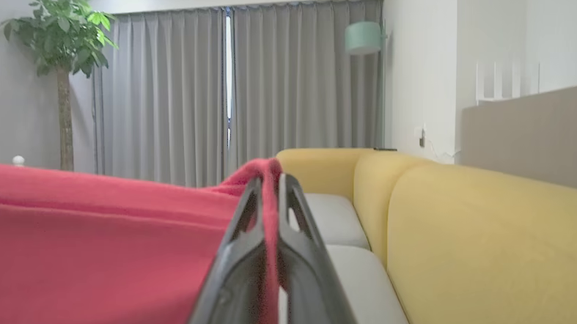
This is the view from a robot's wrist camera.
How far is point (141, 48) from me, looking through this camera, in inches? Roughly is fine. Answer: Roughly 142 in
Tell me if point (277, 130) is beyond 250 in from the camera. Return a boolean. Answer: False
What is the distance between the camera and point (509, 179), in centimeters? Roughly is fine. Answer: Roughly 76 cm
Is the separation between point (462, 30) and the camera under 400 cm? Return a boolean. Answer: True
